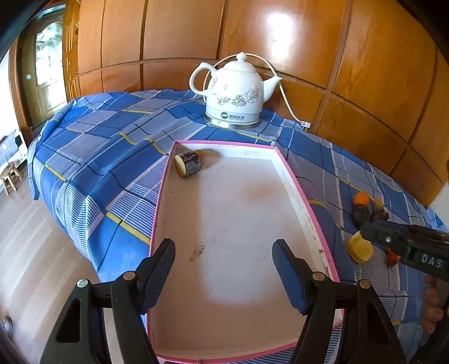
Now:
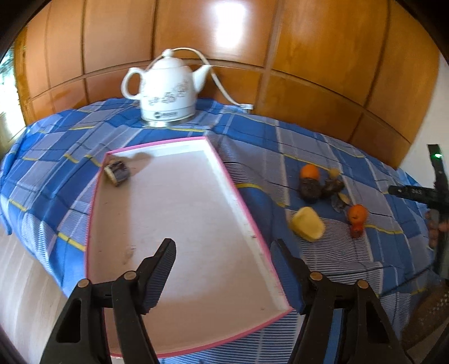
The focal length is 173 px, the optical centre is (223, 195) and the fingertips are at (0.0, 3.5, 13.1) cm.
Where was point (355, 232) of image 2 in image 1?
[391, 261]
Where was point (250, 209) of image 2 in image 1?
[319, 225]
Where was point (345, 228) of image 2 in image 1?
[383, 256]
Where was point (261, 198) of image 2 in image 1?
[325, 216]
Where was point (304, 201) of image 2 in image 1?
[354, 226]
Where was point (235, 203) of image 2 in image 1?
[307, 217]
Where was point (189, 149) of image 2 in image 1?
[259, 156]
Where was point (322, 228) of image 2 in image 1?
[371, 253]
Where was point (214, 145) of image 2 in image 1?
[284, 157]
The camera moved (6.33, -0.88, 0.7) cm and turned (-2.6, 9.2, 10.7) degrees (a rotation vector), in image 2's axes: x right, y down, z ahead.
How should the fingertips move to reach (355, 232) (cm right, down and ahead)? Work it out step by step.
Same point in image 1: (391, 261)
Lens distortion: too large to triangulate
Estimated depth ≈ 22.1 cm
Right of the camera ≈ 22.1 cm
Down from the camera ≈ 6.2 cm
From the fingertips = (right, down, depth) - fingertips = (22.1, 6.2, 22.1) - (0.0, 3.5, 13.1) = (22.1, 2.7, 9.0) cm
Would closing now pinch that exact spot? no
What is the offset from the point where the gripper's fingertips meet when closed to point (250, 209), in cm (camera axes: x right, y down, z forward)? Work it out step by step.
Same point in image 1: (319, 225)
Lens distortion: too large to triangulate
Estimated depth ≈ 22.1 cm
Right of the camera = (x - centre x) · depth / focal length = (250 - 223) · 22.1 / 173 = 3.4 cm
Down from the camera = (y - centre y) · depth / focal length = (209 - 195) · 22.1 / 173 = 1.8 cm
From the fingertips = (right, down, depth) - fingertips = (3.4, 1.8, 22.1) - (0.0, 3.5, 13.1) = (3.4, -1.7, 9.0) cm
Would closing now pinch that exact spot? no
